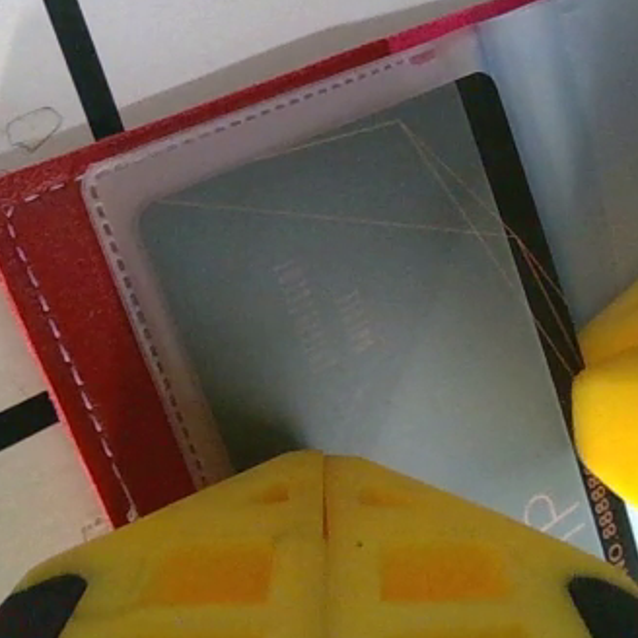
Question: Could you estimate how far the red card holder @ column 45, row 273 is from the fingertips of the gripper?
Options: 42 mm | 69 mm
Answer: 42 mm

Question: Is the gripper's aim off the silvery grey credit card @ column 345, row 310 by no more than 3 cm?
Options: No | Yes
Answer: Yes

